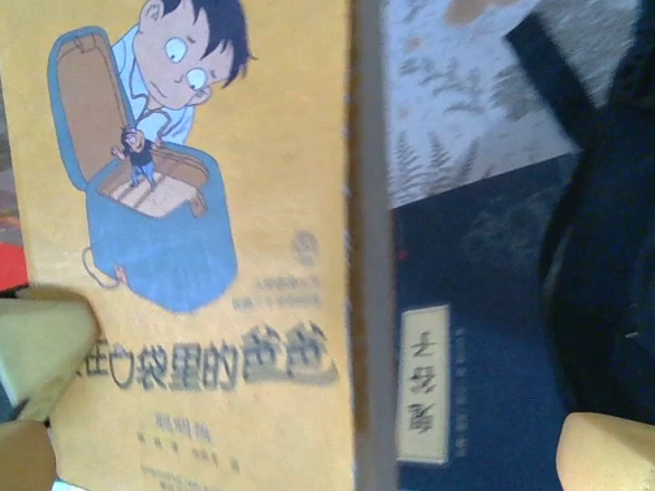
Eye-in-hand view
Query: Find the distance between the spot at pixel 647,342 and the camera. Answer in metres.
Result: 0.196m.
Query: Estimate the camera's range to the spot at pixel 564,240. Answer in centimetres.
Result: 25.4cm.
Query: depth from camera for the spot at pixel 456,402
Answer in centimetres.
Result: 28.8cm.
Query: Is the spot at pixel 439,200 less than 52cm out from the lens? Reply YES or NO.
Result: YES.
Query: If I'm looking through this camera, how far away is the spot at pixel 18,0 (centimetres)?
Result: 17.5cm.
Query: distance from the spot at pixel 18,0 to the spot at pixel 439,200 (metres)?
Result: 0.257m.
